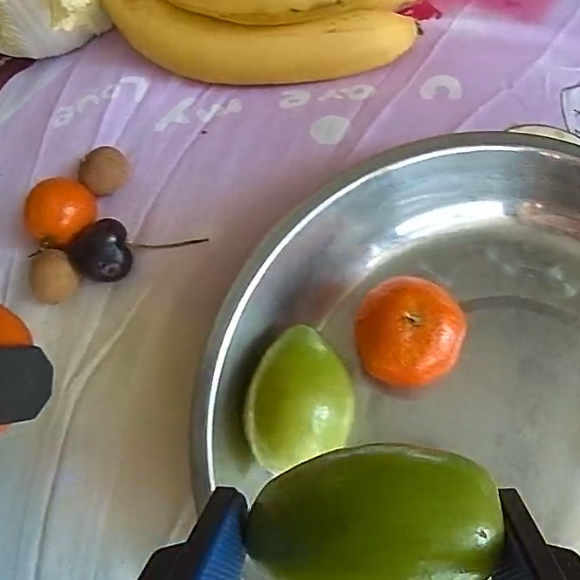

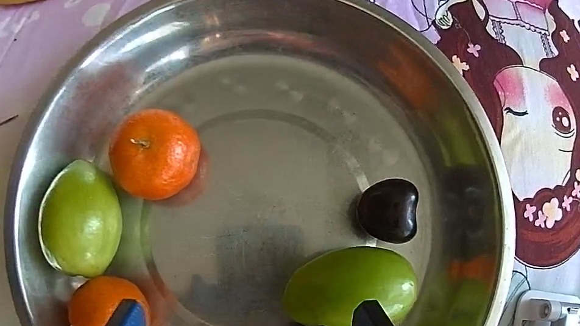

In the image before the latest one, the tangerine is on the right.
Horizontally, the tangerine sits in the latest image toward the left.
